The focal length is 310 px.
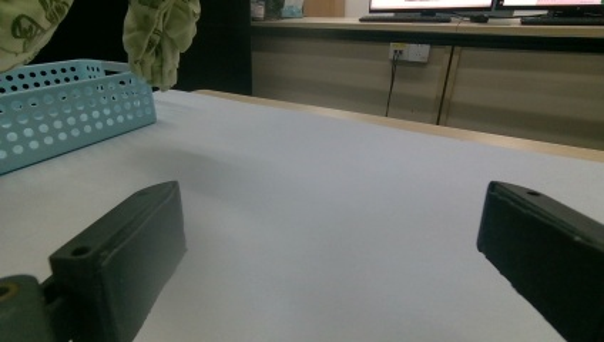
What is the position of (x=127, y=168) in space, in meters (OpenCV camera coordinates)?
(-0.200, -0.001, 0.354)

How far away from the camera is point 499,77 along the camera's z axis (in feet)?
4.133

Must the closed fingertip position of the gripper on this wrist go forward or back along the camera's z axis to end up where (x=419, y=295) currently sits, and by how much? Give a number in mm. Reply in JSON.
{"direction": "forward", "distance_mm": 83}

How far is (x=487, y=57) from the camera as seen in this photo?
1.246 meters

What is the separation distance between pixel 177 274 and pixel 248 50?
1.346m

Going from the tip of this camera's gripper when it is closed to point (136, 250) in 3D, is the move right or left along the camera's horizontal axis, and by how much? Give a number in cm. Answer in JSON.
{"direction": "left", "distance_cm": 4.4}

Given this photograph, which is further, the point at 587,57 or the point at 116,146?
the point at 587,57

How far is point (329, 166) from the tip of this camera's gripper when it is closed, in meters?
0.236

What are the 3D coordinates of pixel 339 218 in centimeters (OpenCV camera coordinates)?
(3.3, 4.2, 26.6)

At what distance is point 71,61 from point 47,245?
1.429ft

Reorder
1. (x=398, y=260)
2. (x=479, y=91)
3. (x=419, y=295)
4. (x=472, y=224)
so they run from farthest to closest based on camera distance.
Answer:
(x=479, y=91) > (x=472, y=224) > (x=398, y=260) > (x=419, y=295)

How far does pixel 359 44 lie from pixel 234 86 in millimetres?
611

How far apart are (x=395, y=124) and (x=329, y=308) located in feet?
1.291

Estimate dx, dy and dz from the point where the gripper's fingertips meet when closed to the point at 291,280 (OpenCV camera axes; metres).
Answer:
(-0.016, 0.068, 0.097)

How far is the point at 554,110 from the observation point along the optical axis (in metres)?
1.213

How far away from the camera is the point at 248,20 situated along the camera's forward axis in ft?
4.414

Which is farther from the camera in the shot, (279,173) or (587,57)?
(587,57)

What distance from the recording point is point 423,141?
1.320 feet

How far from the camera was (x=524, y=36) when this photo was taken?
1.155 metres

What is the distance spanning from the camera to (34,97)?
0.343m

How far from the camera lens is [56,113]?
36.6cm

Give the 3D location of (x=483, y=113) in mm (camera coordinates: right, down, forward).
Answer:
(796, -248, 1345)

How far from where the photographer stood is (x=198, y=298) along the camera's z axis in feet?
0.647

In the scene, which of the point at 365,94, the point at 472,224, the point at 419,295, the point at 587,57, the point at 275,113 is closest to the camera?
the point at 419,295

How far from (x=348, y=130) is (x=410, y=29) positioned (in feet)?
3.572

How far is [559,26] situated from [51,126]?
1.500 m

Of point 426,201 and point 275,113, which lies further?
point 275,113
